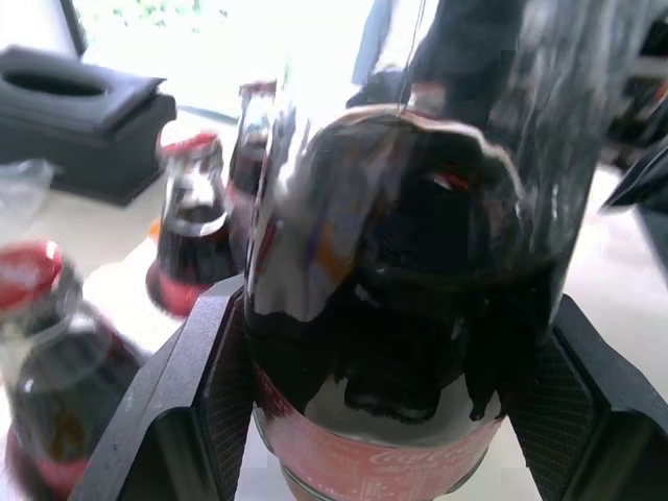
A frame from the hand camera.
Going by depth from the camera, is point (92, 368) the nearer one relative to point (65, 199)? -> yes
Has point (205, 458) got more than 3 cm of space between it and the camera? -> yes
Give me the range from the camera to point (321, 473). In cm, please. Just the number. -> 7
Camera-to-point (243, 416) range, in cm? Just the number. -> 8
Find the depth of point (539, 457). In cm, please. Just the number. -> 7
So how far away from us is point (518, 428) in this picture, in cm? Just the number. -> 8
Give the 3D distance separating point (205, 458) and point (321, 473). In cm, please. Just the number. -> 2
